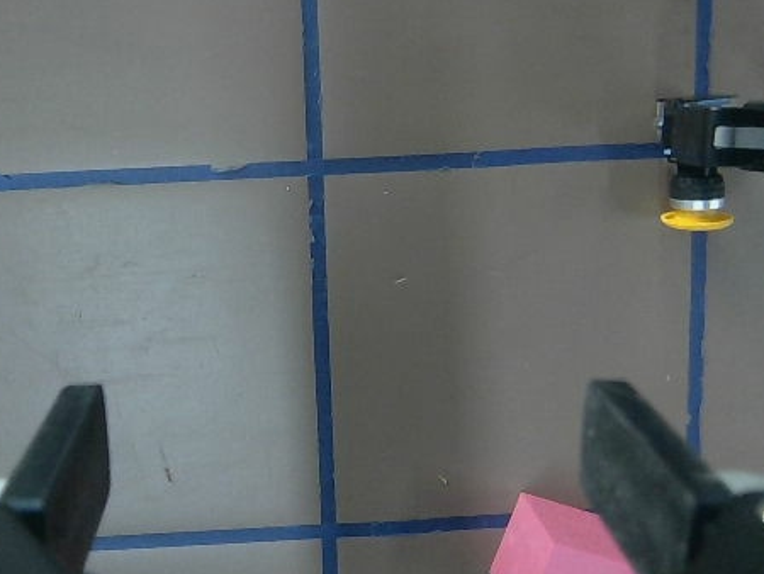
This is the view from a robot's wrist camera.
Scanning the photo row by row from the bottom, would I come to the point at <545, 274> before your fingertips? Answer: No.
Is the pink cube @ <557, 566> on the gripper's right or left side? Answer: Right.
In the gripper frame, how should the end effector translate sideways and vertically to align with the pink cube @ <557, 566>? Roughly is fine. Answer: 14 cm right and 22 cm down.
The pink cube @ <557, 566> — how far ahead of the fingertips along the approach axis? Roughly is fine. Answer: Roughly 26 cm.
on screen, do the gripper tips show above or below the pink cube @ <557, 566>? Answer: Above.
